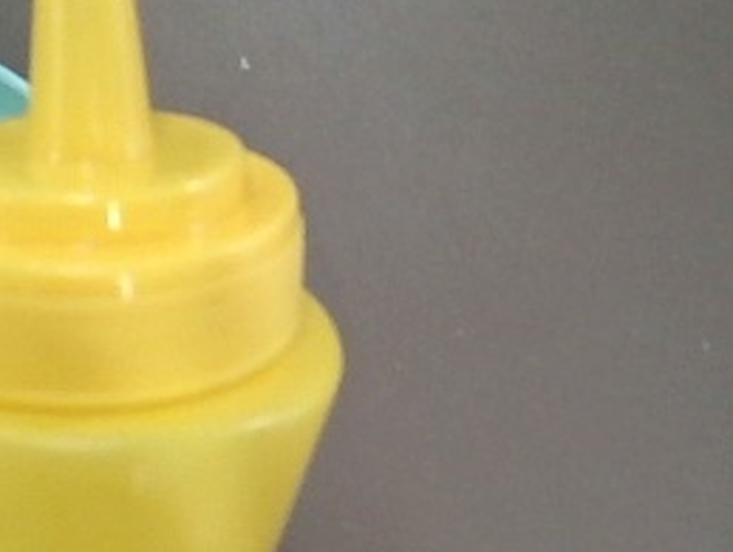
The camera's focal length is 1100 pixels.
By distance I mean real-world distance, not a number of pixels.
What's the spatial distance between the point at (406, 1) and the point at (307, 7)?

0.026 meters

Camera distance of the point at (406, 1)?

0.295 meters

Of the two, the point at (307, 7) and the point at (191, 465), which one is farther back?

the point at (307, 7)

